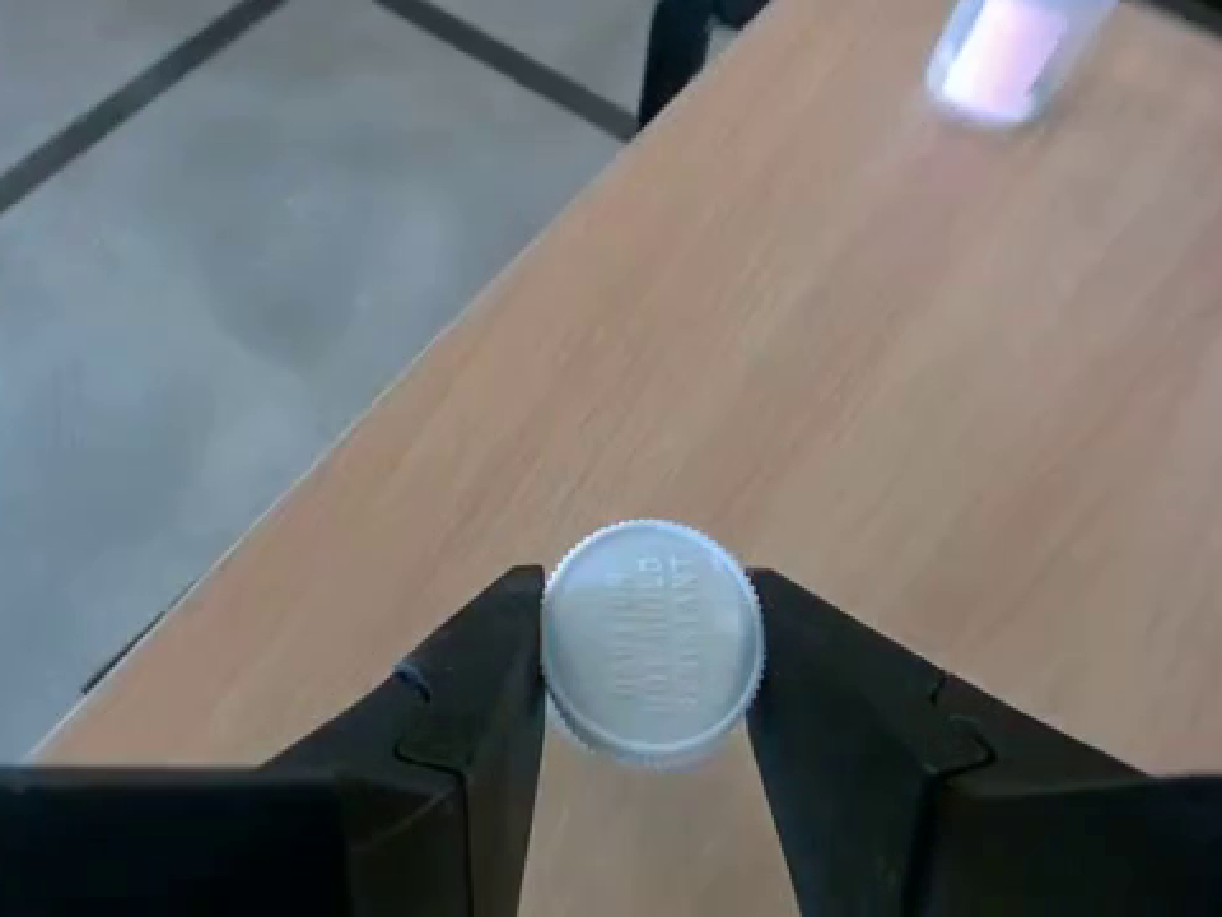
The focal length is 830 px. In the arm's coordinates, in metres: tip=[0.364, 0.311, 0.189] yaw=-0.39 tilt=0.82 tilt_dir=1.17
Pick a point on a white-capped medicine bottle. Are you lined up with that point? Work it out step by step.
White-capped medicine bottle: pixel (653, 645)
Spot straight below the gripper: (657, 609)
Offset right in the picture ≈ -0.002 m
Offset up in the picture ≈ -0.008 m
Picture right, in the arm's axes = (cos(yaw), sin(yaw)) = (cos(-0.39), sin(-0.39)) = (0.925, -0.380)
Picture up, in the arm's axes = (-sin(yaw), cos(yaw)) = (0.380, 0.925)
Move = offset right × picture right + offset up × picture up = -0.002 × (0.925, -0.380) + (-0.008) × (0.380, 0.925) = (-0.005, -0.007) m
Goal = tip + move = (0.364, 0.311) + (-0.005, -0.007) = (0.359, 0.304) m
Distance to move = √((-0.005)² + (-0.007)²) = 0.009 m
Lined up (within 0.02 m)? 0.009 < 0.02, so yes
